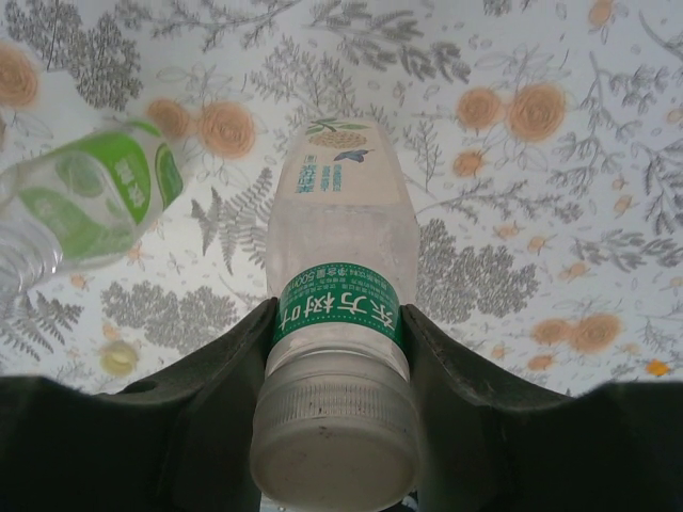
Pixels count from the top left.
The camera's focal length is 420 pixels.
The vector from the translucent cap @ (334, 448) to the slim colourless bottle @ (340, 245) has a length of 2.7 inches.
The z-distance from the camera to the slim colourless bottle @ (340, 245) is 5.6 inches.
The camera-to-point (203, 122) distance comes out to 11.5 inches.
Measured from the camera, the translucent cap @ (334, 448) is 3.6 inches away.
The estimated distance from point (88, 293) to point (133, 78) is 7.7 inches.
